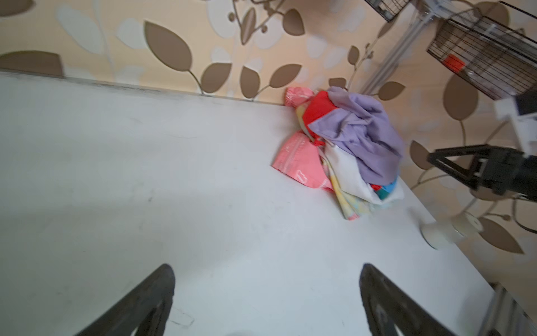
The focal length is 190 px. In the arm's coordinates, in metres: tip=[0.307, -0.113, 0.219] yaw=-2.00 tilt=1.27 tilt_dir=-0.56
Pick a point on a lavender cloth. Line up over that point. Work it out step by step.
Lavender cloth: at (357, 126)
Spot straight below the gripper: (200, 329)
Error right in the image ≈ 0.264 m
Error up in the image ≈ 0.352 m
Image right, in the arm's axes = (cos(yaw), sin(yaw)) = (cos(-2.00), sin(-2.00)) = (-0.416, -0.909)
Image up, in the arm's axes = (-sin(yaw), cos(yaw)) = (0.909, -0.416)
Move = error right × image right + error up × image up = 0.264 × (-0.416, -0.909) + 0.352 × (0.909, -0.416) = (0.210, -0.386) m
New position = tip + move = (0.307, -0.113) + (0.210, -0.386) = (0.517, -0.499) m
Length of the move = √(0.210² + (-0.386)²) = 0.439 m
Lined up to begin with (within 0.02 m)? 0.439 ≥ 0.02, so no
